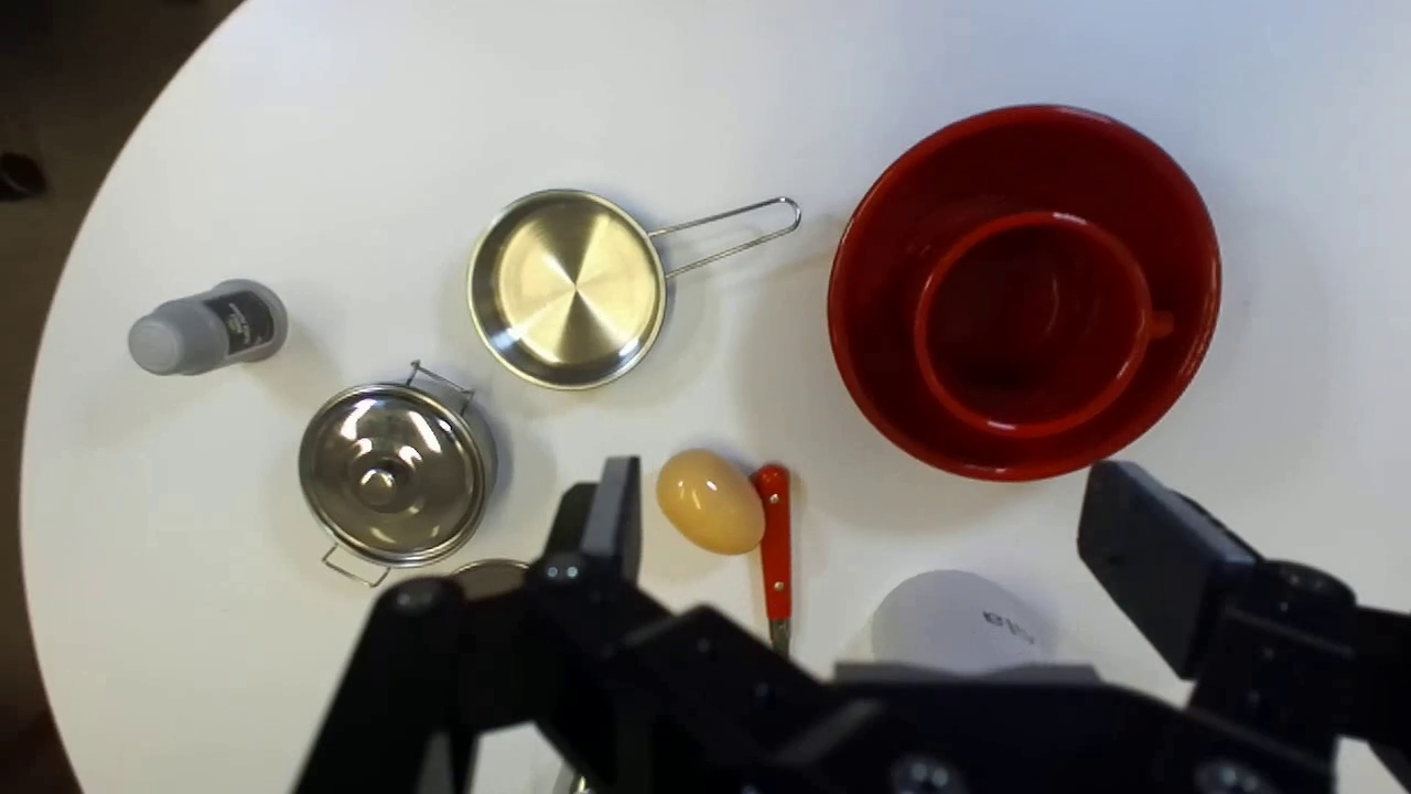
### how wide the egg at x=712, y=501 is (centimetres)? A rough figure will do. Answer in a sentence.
The width of the egg at x=712, y=501 is 4cm.

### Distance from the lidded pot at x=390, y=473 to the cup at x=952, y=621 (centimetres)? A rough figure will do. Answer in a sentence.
The 3D distance between the cup at x=952, y=621 and the lidded pot at x=390, y=473 comes to 29cm.

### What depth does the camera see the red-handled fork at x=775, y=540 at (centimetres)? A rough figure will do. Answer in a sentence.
The range from the camera to the red-handled fork at x=775, y=540 is 43cm.

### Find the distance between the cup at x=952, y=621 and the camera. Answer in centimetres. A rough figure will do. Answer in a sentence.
The camera is separated from the cup at x=952, y=621 by 39cm.

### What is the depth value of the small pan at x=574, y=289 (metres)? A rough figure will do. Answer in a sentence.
Relative to the camera, the small pan at x=574, y=289 sits at a depth of 0.41m.

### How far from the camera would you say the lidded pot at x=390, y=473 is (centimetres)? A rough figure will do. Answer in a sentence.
In this image, the depth of the lidded pot at x=390, y=473 is roughly 41cm.

